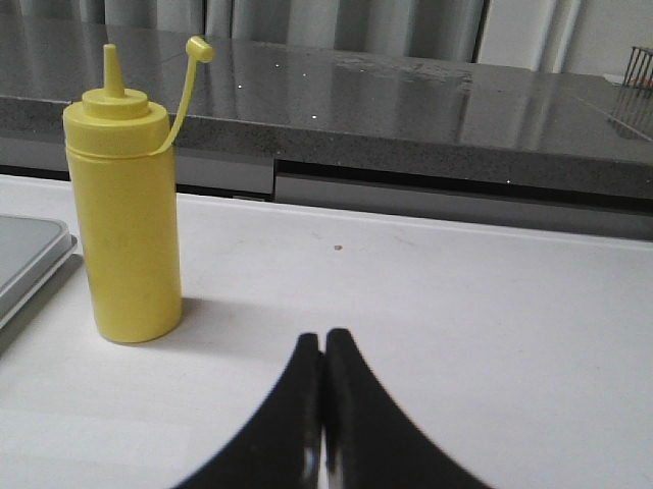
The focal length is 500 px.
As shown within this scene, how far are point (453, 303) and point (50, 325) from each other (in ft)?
1.07

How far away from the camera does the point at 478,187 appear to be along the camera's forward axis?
591 mm

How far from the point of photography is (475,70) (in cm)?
98.2

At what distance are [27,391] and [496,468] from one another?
0.964 ft

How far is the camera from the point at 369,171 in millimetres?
592

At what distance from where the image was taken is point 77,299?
40.5 centimetres

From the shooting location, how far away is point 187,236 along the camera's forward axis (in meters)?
0.51

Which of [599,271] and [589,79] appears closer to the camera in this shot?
[599,271]

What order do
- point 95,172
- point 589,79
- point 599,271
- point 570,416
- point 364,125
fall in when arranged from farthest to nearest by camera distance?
1. point 589,79
2. point 364,125
3. point 599,271
4. point 570,416
5. point 95,172

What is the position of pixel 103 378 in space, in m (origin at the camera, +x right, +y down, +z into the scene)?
(-0.146, 0.097, 0.336)

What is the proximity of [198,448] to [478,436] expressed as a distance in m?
0.17

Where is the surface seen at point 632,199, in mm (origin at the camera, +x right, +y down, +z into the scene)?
(353, -39, 581)

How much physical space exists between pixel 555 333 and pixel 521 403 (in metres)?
0.10

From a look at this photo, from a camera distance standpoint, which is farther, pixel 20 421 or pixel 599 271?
pixel 599 271

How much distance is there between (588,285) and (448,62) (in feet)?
2.25

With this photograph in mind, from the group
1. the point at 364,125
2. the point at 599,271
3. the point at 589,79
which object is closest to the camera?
the point at 599,271

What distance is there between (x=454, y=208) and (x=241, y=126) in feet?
0.87

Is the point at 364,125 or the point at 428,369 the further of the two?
the point at 364,125

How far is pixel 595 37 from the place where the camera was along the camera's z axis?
103.1 centimetres

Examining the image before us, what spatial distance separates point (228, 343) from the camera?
0.38 m

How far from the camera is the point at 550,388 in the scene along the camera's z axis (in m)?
0.36

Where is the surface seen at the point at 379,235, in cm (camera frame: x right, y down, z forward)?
(6.0, 0.3, 54.7)

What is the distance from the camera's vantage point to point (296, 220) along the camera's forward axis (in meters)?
0.56
